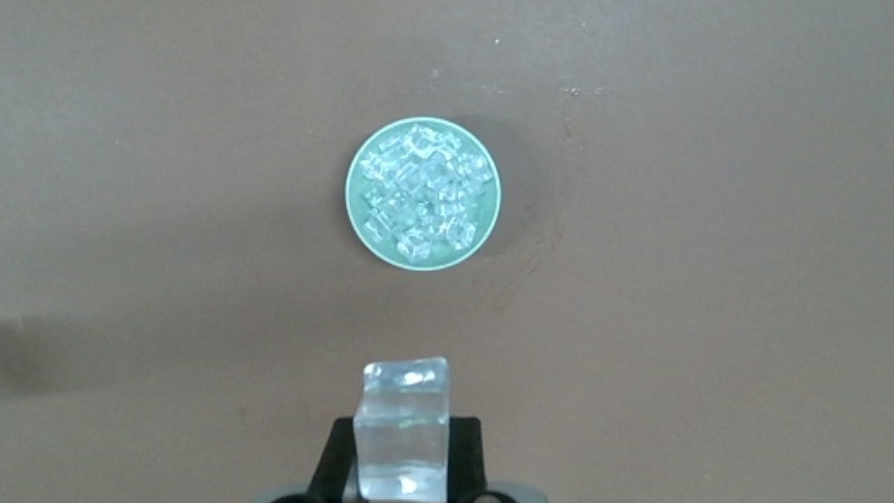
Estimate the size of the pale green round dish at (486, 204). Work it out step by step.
Physical span ≈ 13.4 cm
Opposite edges: (368, 139), (478, 249)
Apparent span = √((478 − 368)² + (249 − 139)²) = 156 px
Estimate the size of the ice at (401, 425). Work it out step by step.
Physical span ≈ 3.1 cm
Opposite edges: (401, 362), (401, 500)
Apparent span = 500 − 362 = 138 px
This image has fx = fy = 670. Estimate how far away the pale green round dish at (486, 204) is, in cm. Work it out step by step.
Depth = focal length × physical span ÷ apparent span = 670 × 13.4 ÷ 156 = 57.6 cm
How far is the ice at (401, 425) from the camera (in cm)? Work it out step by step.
Depth = focal length × physical span ÷ apparent span = 670 × 3.1 ÷ 138 = 15.1 cm
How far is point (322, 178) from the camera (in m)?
0.627
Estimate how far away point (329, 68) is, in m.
0.610
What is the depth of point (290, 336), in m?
0.655
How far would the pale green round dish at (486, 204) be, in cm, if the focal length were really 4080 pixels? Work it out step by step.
Depth = focal length × physical span ÷ apparent span = 4080 × 13.4 ÷ 156 = 350.5 cm
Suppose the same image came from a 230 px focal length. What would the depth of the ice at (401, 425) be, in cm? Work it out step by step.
Depth = focal length × physical span ÷ apparent span = 230 × 3.1 ÷ 138 = 5.2 cm
